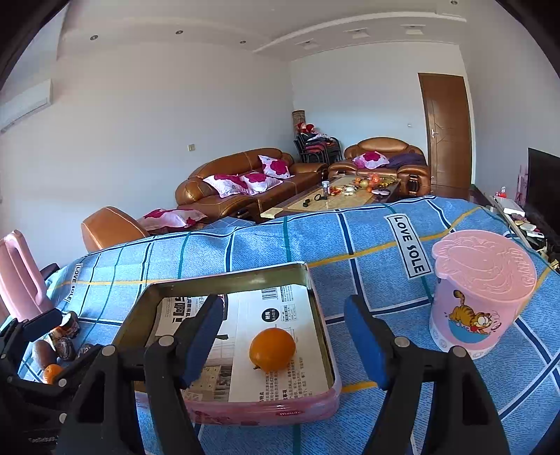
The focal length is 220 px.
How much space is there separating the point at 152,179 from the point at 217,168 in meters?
0.81

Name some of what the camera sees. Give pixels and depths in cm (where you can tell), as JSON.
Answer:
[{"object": "tray", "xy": [315, 305]}, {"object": "orange", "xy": [272, 349], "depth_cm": 15.1}, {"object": "cartoon cat", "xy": [465, 317]}]

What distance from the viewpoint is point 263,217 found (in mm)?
1547

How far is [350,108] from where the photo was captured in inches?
129.65

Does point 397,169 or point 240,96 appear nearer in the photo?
point 397,169

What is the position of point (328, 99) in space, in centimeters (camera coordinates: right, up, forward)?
(88.5, 272.0, 341.5)

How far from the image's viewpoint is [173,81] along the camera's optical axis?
1904 mm

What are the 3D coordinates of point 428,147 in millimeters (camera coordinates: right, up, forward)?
(2558, 1638, 2873)

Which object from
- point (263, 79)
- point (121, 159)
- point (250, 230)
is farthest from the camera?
point (263, 79)

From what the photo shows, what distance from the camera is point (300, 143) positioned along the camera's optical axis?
3.64 meters

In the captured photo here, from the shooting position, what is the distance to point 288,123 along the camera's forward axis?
12.366ft

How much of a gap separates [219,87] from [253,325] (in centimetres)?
336.0

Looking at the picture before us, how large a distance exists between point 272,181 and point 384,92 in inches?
107.65

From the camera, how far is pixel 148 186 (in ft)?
6.65

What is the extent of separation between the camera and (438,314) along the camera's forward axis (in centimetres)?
13.9

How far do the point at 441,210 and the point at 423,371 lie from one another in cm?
29.0

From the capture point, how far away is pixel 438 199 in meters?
0.27

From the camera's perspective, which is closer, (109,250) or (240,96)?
(109,250)
